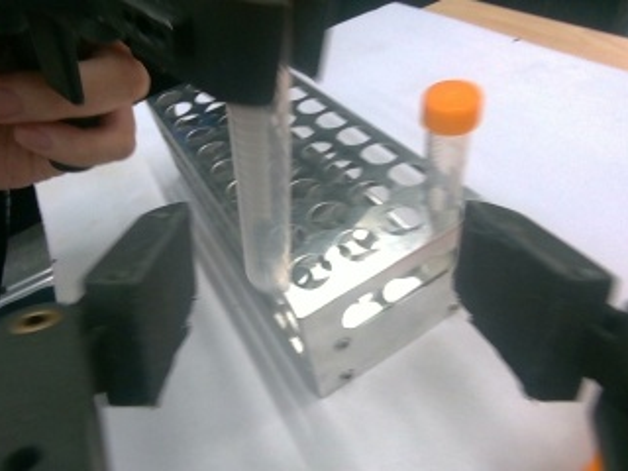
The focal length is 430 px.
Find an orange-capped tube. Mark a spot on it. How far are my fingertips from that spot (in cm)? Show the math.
Where the fingertips would meet: pixel (329, 260), depth ≈ 11.2 cm
Orange-capped tube: pixel (454, 99), depth ≈ 15.3 cm
Forward = object depth - fingertip depth = 15.3 - 11.2 = 4.1 cm
Right of the fingertips ≈ 4.8 cm
Down from the fingertips ≈ -5.6 cm
Straight-line distance = √(forward² + right² + down²) = √(4.1² + 4.8² + (-5.6)²) = 8.4 cm
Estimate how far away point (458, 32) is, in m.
0.481
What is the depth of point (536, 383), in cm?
7.9
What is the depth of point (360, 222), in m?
0.194
